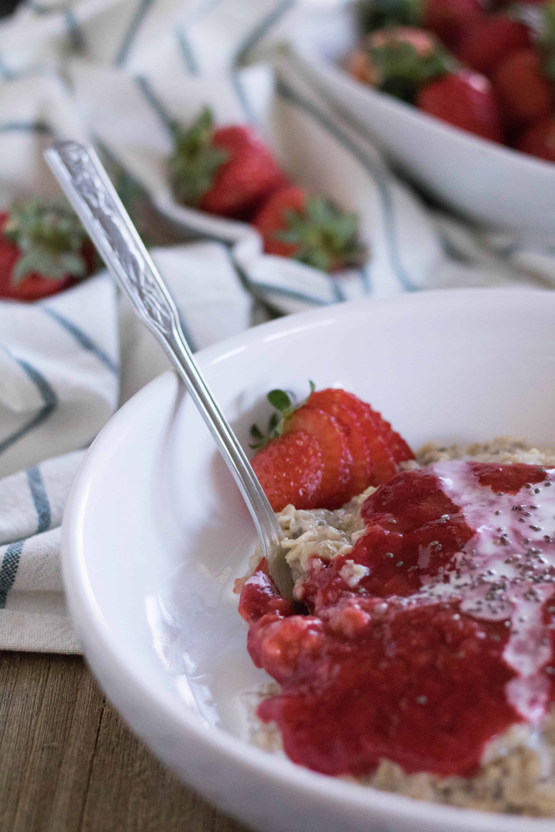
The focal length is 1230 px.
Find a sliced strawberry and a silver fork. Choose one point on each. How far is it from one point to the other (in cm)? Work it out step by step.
Sliced strawberry: pixel (352, 432), depth ≈ 32.3 cm
Silver fork: pixel (161, 321), depth ≈ 32.4 cm
Gap in the image plane ≈ 5.8 cm
Depth gap = 32.4 − 32.3 = 0.1 cm
Distance = √(gap in the image plane² + depth gap²) = √(5.8² + 0.1²) = 5.8 cm
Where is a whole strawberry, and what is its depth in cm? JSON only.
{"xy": [221, 168], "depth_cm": 45.0}
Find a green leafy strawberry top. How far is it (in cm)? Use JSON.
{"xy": [194, 159], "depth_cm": 45.6}
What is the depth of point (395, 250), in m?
0.443
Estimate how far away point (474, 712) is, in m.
0.255
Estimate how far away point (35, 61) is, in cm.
46.8
